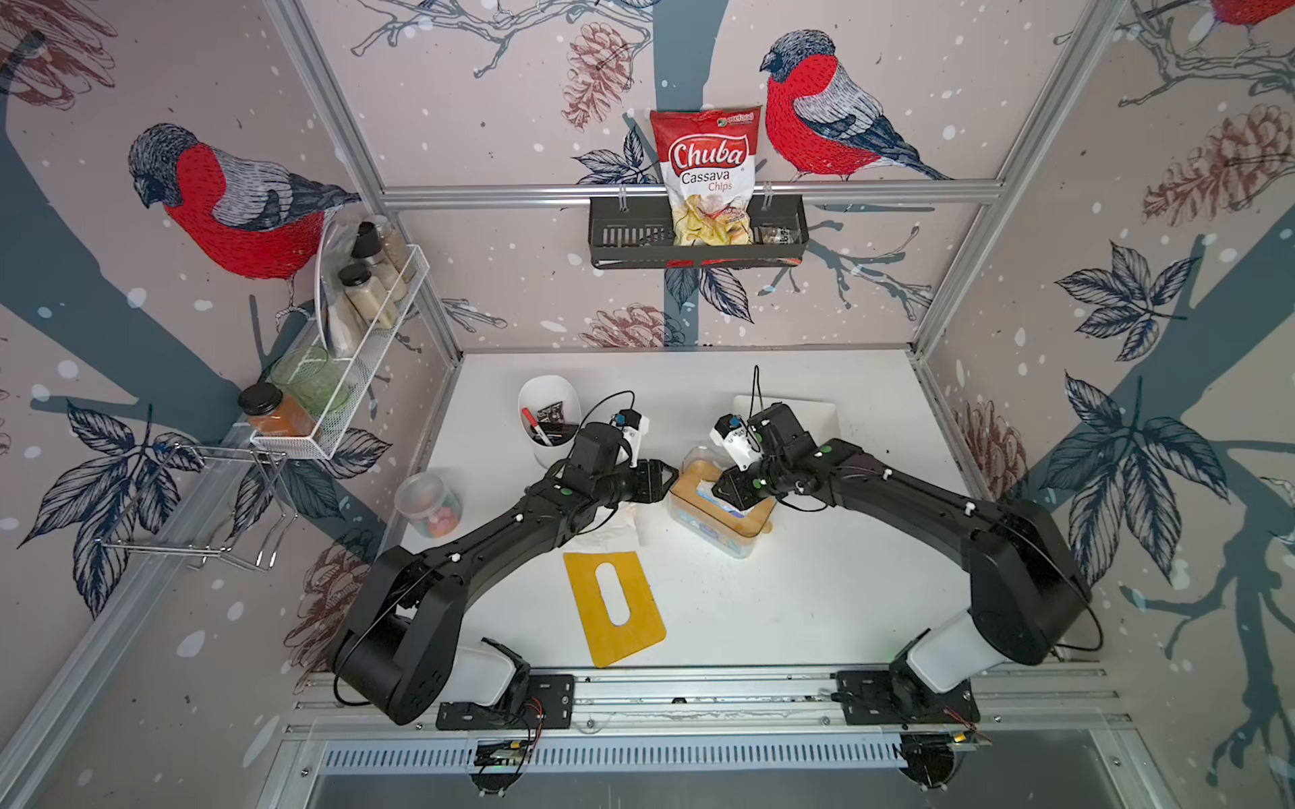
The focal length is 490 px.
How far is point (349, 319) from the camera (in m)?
0.749
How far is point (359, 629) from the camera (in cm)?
43.8
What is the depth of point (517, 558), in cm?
54.8
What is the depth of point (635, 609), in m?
0.838
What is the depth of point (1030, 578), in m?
0.447
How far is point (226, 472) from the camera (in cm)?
59.9
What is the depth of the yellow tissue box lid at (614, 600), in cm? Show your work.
Real size ≈ 13.3 cm
Opposite edges: (576, 612), (651, 587)
Apparent size = √((651 − 576)² + (612 − 587)²) = 79 px
Depth = focal length × real size ÷ apparent size = 490 × 13.3 ÷ 79 = 82.5 cm
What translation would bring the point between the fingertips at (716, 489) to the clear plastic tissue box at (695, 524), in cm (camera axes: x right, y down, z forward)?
-3.5, 7.0, 3.3
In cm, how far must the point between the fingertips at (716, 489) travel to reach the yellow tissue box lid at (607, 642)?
30.7
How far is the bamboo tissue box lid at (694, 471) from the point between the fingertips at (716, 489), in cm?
8.4
